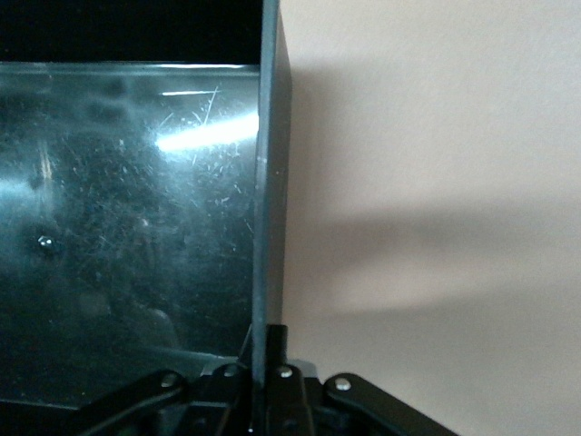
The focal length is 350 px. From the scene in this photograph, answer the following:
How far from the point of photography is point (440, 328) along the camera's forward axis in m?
0.20

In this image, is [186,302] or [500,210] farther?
[186,302]

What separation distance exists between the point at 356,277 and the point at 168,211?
12.0 centimetres

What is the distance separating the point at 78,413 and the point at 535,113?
0.23m

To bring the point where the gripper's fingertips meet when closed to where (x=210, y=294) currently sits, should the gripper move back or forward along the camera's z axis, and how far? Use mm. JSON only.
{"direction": "forward", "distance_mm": 55}

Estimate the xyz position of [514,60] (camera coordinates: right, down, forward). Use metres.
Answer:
(0.114, -0.082, 0.179)

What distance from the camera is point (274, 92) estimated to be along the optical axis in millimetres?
106

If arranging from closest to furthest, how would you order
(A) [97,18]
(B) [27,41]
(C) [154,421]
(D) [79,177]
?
(C) [154,421] → (A) [97,18] → (B) [27,41] → (D) [79,177]

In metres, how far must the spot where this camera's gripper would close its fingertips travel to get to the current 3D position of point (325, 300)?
0.05

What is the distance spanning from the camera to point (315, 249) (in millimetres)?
204

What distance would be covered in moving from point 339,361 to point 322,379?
16mm

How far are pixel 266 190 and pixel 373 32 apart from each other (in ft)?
0.43

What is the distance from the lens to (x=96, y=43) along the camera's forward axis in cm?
17.8

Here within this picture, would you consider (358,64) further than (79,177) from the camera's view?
No

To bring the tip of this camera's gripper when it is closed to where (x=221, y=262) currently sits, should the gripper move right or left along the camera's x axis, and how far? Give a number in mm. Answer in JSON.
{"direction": "left", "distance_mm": 33}

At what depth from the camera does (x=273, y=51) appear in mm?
101

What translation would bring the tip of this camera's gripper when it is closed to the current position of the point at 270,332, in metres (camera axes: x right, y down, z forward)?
(0.001, -0.011, -0.014)

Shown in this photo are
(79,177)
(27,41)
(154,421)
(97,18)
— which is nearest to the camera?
(154,421)

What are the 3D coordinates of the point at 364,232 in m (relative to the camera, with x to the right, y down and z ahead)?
(0.041, 0.008, 0.199)

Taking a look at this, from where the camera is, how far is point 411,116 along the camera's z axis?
18.9 centimetres

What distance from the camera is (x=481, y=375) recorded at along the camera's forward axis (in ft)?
0.66

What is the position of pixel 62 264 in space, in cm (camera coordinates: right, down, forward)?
(-15.0, 2.9, 22.6)

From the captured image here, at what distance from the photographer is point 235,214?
0.21 m

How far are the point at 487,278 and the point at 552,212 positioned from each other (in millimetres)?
48

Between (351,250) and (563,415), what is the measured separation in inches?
5.91

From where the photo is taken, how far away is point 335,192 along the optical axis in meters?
0.20

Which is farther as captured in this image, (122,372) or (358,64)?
(122,372)
